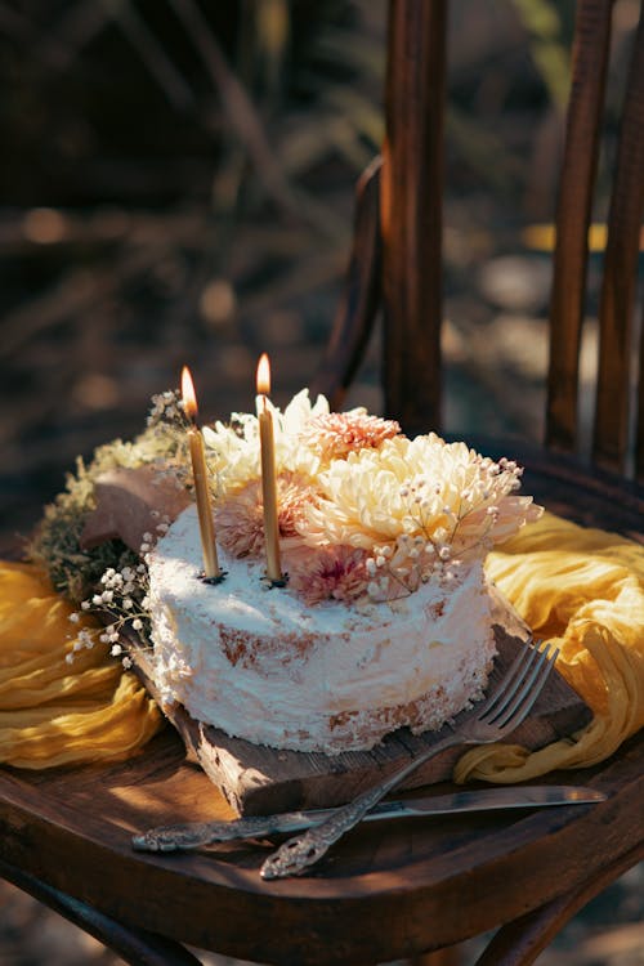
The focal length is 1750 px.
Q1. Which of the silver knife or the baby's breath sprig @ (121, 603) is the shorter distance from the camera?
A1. silver knife

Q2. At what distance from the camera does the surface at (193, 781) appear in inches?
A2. 32

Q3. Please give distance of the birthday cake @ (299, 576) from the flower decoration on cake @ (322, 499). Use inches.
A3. 2

